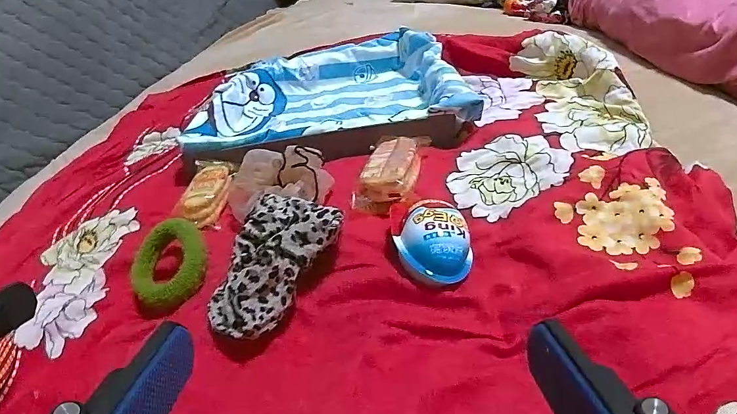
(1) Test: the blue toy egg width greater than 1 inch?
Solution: Yes.
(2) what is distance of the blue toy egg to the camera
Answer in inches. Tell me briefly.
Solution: Approximately 9.2 inches.
